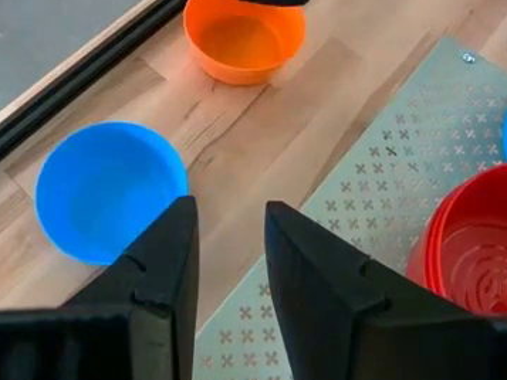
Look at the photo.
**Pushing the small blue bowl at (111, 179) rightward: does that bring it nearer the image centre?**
yes

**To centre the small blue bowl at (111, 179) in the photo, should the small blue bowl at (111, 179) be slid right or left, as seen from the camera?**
right

